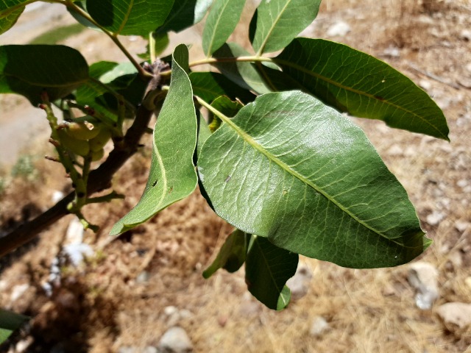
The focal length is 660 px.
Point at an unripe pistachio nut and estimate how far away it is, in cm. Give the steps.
Position in the image: (82, 129)
Edge pixels: (65, 129), (99, 131)
Span in pixels = √((99 - 65)² + (131 - 129)²) = 34 px
Physical span ≈ 1.8 cm
Distance from the camera = focal length × physical span / span in pixels = 660 × 1.8 / 34 = 34.9 cm
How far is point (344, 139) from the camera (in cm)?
28.2
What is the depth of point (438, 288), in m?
0.731
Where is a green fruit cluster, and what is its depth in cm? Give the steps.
Position in the image: (85, 137)
Edge pixels: (57, 131), (107, 142)
Span in pixels = √((107 - 57)² + (142 - 131)²) = 51 px
Physical span ≈ 2.7 cm
Distance from the camera = focal length × physical span / span in pixels = 660 × 2.7 / 51 = 34.9 cm
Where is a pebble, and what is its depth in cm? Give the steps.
Position in the image: (424, 283)
Edge pixels: (421, 261), (427, 309)
Span in pixels = √((427 - 421)² + (309 - 261)²) = 48 px
Physical span ≈ 5.4 cm
Distance from the camera = focal length × physical span / span in pixels = 660 × 5.4 / 48 = 74.3 cm
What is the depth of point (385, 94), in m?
0.332
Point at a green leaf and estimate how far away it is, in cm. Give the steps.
Position in the image: (308, 184)
Edge pixels: (215, 131), (423, 248)
Span in pixels = √((423 - 215)² + (248 - 131)²) = 239 px
Physical span ≈ 10.3 cm
Distance from the camera = focal length × physical span / span in pixels = 660 × 10.3 / 239 = 28.4 cm
